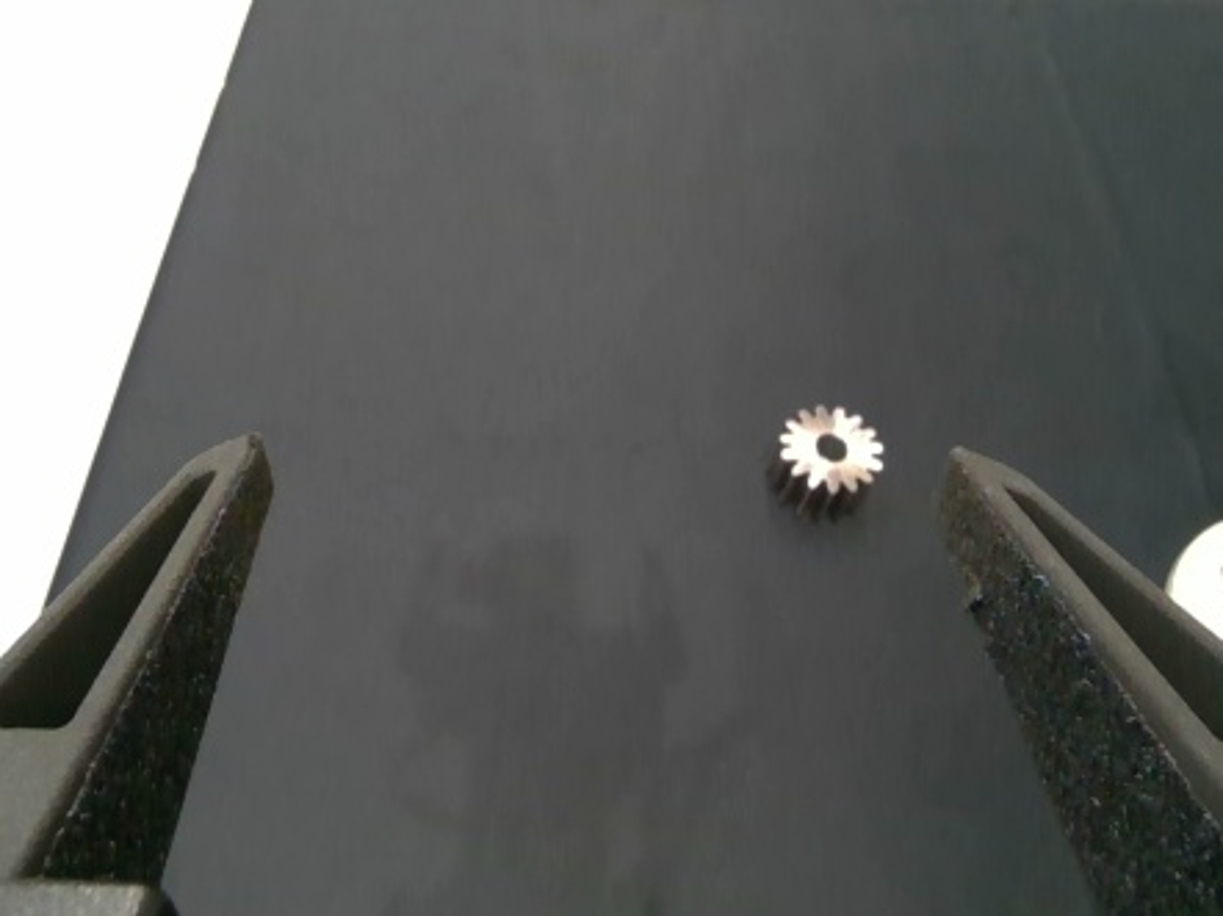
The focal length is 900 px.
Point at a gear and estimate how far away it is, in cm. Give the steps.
Pixel: (825, 466)
Edge pixels: (785, 497), (861, 421)
Size in the image = √((861 - 785)² + (497 - 421)²) = 107 px
Actual size ≈ 5.3 cm
Depth = focal length × actual size / size in the image = 900 × 5.3 / 107 = 44.6 cm
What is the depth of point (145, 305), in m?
0.520
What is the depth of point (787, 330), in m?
0.518
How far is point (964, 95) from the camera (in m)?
0.626
